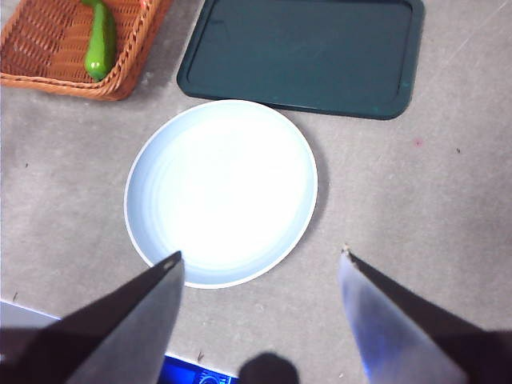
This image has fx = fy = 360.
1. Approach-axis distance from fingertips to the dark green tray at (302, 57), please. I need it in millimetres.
328
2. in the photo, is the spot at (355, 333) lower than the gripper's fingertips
yes
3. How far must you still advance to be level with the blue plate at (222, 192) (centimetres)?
24.0
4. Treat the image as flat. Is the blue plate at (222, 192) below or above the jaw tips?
above
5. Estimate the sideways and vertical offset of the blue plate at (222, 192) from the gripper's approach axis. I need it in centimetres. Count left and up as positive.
4.1, -6.7
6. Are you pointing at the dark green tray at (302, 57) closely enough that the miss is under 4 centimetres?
no
